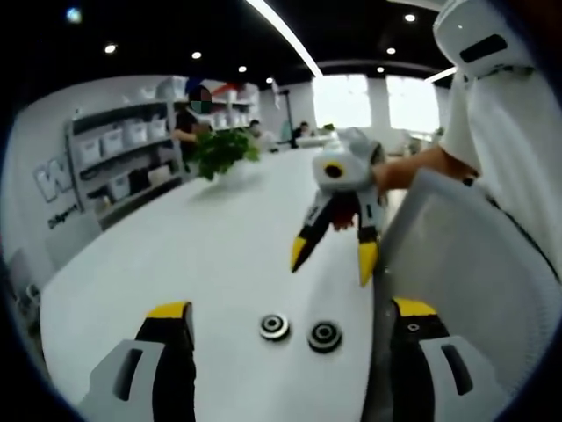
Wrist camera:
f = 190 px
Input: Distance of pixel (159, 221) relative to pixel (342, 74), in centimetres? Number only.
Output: 531.1
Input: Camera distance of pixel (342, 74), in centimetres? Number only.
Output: 378.8
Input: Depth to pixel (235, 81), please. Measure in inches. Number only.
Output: 133.0
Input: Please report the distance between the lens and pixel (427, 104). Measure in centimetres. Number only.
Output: 329.9
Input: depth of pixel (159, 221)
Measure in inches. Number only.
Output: 25.2
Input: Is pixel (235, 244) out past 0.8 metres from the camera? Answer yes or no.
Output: no
